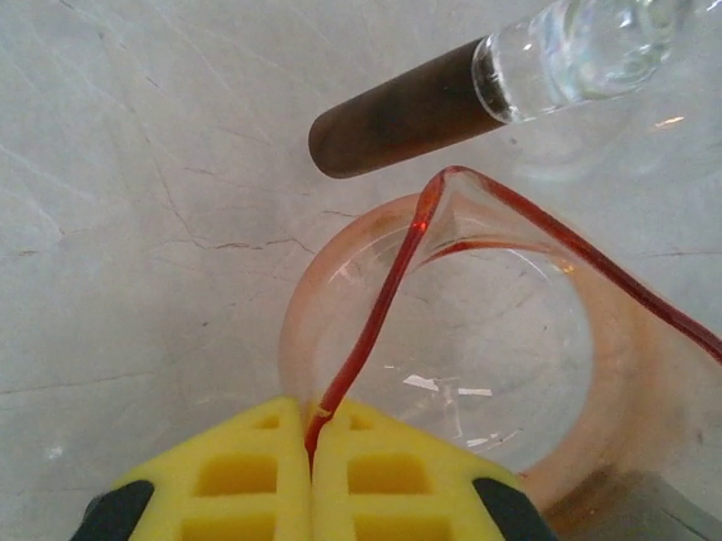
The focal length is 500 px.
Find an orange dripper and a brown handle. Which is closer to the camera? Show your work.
Orange dripper: at (480, 363), depth ~ 19.9 cm
Brown handle: at (399, 127), depth ~ 12.2 cm
Compare the depths: 12.2 < 19.9
Closer: brown handle
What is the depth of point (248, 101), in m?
0.184
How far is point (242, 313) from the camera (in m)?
0.186
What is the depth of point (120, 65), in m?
0.177
